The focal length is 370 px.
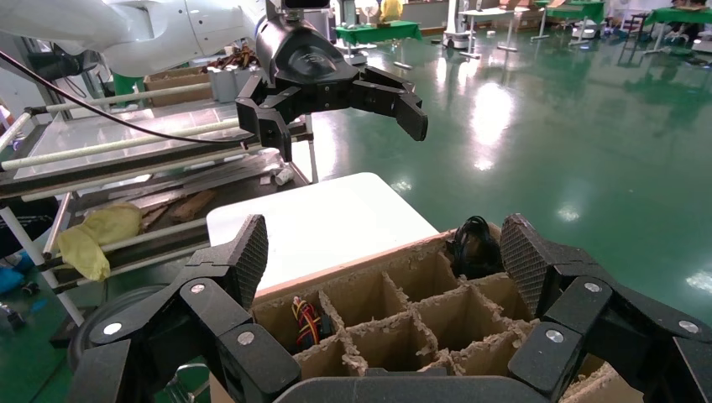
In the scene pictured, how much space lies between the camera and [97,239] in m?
1.34

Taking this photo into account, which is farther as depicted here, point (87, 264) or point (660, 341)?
point (87, 264)

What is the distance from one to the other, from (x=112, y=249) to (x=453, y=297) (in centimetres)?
134.6

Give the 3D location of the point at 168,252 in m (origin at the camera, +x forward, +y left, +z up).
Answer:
(1.391, 0.726, -0.178)

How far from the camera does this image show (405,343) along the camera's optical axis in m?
0.47

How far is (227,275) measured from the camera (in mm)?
108

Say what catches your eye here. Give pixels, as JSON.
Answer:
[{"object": "white tabletop", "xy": [320, 222]}]

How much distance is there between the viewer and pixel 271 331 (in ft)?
1.56

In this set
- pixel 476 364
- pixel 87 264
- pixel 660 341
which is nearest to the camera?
pixel 660 341

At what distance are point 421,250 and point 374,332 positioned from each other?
14.8 centimetres

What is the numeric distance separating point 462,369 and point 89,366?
37.6 cm

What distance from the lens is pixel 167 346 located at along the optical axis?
92 mm

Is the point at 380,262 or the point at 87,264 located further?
the point at 87,264

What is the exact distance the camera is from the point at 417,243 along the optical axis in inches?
21.13

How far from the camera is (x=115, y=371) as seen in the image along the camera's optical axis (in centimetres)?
7.3

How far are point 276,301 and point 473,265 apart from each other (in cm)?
27.8

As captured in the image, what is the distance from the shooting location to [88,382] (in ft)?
0.23

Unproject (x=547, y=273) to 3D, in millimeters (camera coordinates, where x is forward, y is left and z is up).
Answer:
(111, -57, -21)
